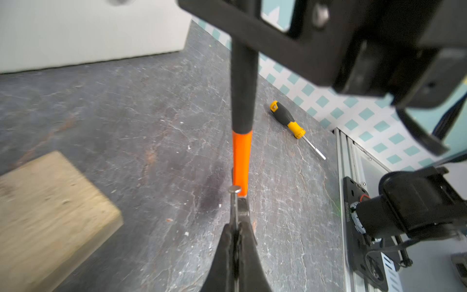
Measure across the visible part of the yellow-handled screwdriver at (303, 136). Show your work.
Actual span ≈ 18.4 cm
Opposite edges: (271, 104), (325, 158)
Apparent span = √((325 − 271)² + (158 − 104)²) = 76 px
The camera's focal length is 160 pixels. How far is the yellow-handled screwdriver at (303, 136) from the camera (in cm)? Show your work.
Depth = focal length × actual span / apparent span = 160 × 18.4 / 76 = 38.7 cm
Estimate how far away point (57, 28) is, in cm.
19.0
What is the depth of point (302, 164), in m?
0.365
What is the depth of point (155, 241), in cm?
17.2
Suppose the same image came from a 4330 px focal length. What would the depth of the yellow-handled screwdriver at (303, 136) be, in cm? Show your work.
Depth = focal length × actual span / apparent span = 4330 × 18.4 / 76 = 1048.3 cm
